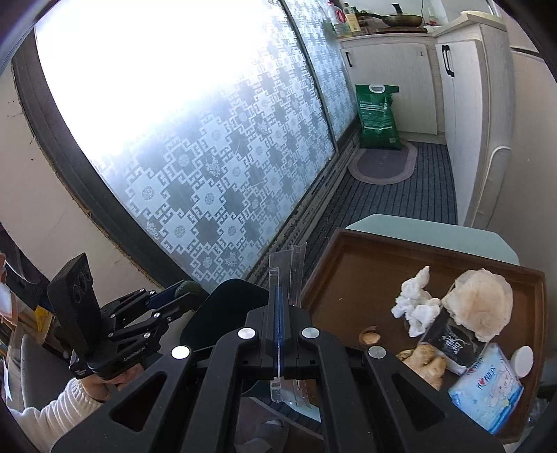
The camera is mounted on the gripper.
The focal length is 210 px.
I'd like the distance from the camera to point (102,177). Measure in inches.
11.2 in
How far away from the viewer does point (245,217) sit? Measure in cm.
61.1 cm
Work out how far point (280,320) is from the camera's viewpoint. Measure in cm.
8.7 cm
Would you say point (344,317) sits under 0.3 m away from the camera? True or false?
True
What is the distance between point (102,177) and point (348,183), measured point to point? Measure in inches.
40.0 in
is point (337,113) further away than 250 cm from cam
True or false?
False
